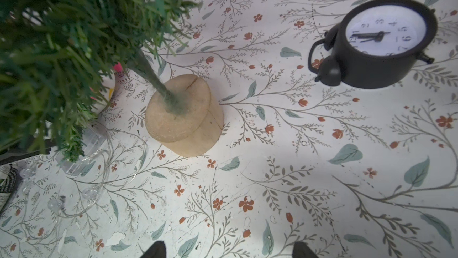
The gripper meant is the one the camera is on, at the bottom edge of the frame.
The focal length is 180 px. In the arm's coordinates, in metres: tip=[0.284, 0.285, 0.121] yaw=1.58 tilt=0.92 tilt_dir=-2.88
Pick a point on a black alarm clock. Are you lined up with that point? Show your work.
Black alarm clock: pixel (381, 38)
Going straight down, the gripper lands at: (261, 245)
Error right in the image ~ 0.151 m
Error up in the image ~ 0.196 m
Image right, in the arm's axes = (cos(yaw), sin(yaw)) = (cos(1.58), sin(1.58)) = (-0.009, 1.000)
Image up, in the arm's axes = (-sin(yaw), cos(yaw)) = (-1.000, -0.009)
Move = error right * image right + error up * image up = 0.151 * (-0.009, 1.000) + 0.196 * (-1.000, -0.009) = (-0.197, 0.149) m
New position = tip + move = (0.284, 0.285) + (-0.197, 0.149) = (0.087, 0.434) m
Length of the move = sqrt((-0.197)**2 + 0.149**2) = 0.247 m
Lined up (within 0.02 m)? 0.247 >= 0.02, so no
